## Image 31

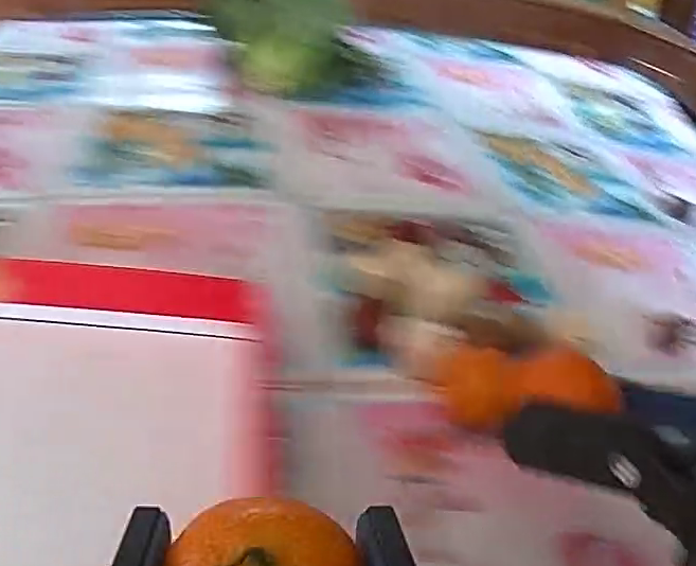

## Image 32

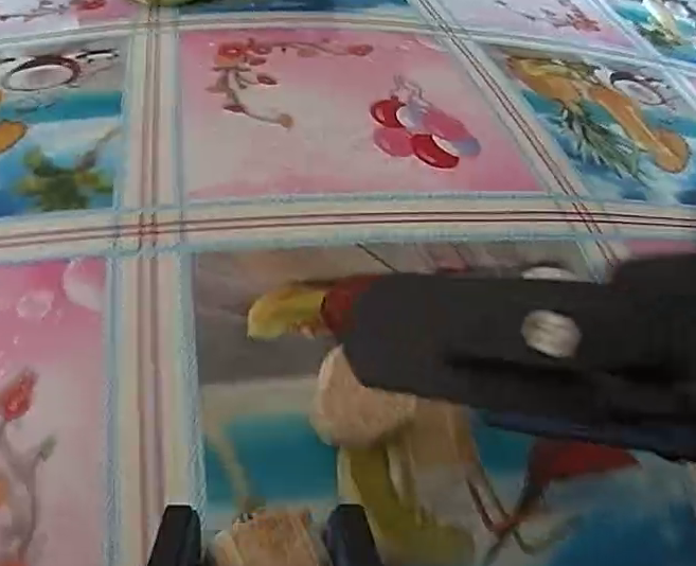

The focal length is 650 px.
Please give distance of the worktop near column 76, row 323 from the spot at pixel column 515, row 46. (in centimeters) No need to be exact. Roughly 25 cm.
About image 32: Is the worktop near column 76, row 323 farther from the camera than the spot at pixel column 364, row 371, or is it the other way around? My answer is the worktop near column 76, row 323.
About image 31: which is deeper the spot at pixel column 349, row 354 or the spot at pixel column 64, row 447 My answer is the spot at pixel column 349, row 354.
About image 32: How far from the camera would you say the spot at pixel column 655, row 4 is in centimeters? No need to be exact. Around 41 cm.
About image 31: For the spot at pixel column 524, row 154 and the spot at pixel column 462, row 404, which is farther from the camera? The spot at pixel column 524, row 154 is further away.
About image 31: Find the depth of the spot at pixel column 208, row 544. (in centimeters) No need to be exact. The spot at pixel column 208, row 544 sits about 9 cm away.
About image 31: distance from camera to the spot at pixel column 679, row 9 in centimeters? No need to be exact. Looks like 145 cm.
